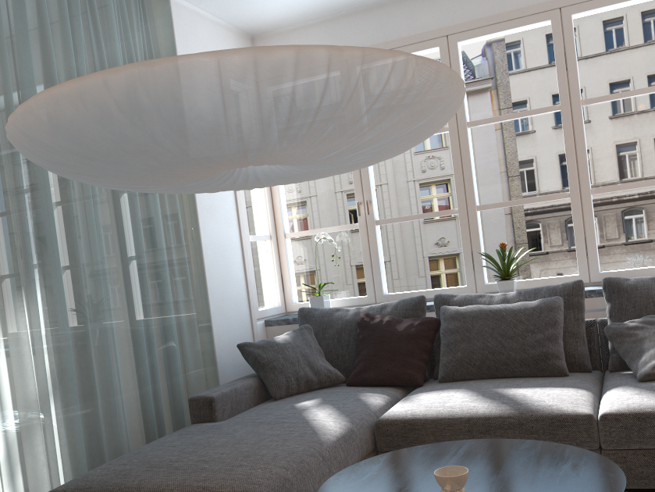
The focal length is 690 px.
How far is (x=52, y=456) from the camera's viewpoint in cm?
288

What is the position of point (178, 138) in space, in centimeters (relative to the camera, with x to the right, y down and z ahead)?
(-39, -28, 183)

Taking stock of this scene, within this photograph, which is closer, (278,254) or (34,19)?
(34,19)

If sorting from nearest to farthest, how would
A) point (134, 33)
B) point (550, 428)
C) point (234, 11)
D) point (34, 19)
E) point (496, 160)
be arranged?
point (550, 428)
point (34, 19)
point (134, 33)
point (234, 11)
point (496, 160)

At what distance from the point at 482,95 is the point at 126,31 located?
58.3 metres

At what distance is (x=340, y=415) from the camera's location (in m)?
3.10

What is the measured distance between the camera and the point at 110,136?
1819 mm

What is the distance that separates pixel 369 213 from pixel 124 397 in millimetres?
2046

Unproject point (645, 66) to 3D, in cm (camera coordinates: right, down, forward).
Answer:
(2424, -1363, 5299)

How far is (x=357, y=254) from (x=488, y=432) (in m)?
62.1

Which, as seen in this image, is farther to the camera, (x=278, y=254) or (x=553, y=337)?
(x=278, y=254)

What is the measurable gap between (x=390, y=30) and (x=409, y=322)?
199cm

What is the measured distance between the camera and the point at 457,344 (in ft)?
11.8

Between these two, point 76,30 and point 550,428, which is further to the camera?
point 76,30

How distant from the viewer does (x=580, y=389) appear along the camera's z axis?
3.05 metres

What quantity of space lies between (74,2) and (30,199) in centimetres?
105

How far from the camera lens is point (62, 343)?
3.01 metres

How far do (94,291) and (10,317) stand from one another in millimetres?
493

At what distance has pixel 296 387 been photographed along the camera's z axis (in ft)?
12.2

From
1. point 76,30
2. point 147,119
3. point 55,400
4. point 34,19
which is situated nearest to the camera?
point 147,119

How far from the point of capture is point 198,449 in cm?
277

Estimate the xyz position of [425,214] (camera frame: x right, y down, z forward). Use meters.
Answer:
(0.64, -0.21, 4.53)

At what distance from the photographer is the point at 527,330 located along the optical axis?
137 inches
